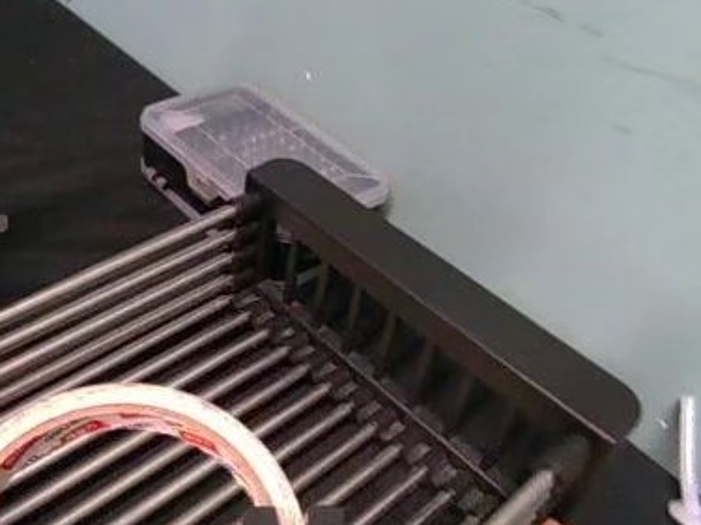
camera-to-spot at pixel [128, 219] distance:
466 mm
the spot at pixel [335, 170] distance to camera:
443 mm
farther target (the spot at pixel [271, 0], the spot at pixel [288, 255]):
the spot at pixel [271, 0]
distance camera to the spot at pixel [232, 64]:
530 mm
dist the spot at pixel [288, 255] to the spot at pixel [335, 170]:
80 mm
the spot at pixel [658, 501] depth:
362 mm
